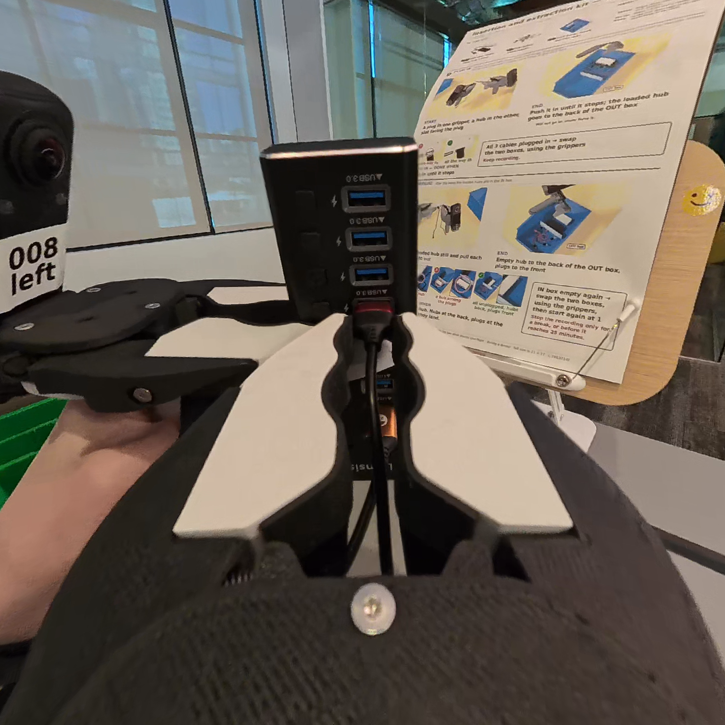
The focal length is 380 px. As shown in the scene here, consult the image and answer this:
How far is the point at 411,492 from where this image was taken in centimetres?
7.2

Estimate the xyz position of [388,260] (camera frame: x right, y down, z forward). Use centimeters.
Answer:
(1.0, -3.8, 13.7)

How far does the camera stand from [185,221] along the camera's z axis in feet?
9.428

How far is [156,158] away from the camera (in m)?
2.626

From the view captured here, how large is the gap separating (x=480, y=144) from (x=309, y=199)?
1.233 feet

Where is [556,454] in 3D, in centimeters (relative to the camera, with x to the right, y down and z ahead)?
(4.0, 1.8, 7.6)

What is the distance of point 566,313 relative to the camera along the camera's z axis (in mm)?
356

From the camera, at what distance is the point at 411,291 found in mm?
144

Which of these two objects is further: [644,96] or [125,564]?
[644,96]

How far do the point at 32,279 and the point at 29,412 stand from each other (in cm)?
38.2

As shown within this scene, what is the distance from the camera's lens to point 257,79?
117.86 inches

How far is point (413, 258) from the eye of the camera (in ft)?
0.449

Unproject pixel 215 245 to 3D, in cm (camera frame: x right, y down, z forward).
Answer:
(-113.7, -93.6, 300.9)

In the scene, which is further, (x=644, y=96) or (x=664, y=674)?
(x=644, y=96)

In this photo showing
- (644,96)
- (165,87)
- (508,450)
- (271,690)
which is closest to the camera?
(271,690)

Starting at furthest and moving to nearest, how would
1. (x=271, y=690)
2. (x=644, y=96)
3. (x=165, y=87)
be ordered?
(x=165, y=87) → (x=644, y=96) → (x=271, y=690)

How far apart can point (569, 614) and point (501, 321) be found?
14.74 inches

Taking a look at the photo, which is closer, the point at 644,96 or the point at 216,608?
the point at 216,608

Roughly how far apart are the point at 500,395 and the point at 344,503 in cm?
4.4

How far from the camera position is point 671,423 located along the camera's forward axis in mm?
1652

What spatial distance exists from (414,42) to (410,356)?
219.67 inches

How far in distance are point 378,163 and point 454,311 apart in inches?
13.00

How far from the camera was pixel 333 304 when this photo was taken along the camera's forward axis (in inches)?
5.81
